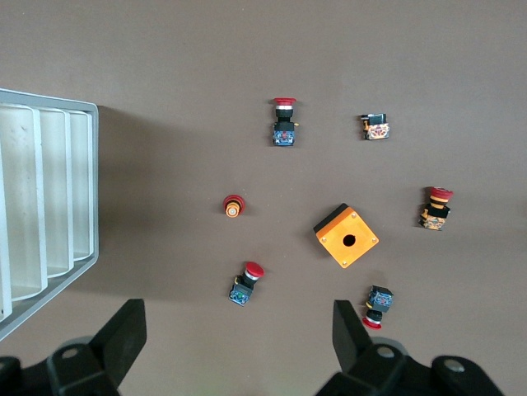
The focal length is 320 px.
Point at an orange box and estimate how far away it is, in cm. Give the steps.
Position in the image: (342, 233)
Edge pixels: (328, 216), (362, 255)
Span in the image = sqrt((362 - 328)^2 + (255 - 216)^2) = 52 px
Actual span ≈ 9.0 cm
Depth = focal length * actual span / span in the image = 320 * 9.0 / 52 = 55.4 cm
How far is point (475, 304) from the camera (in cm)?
64.4
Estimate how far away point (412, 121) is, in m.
0.559
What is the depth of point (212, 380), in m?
0.669
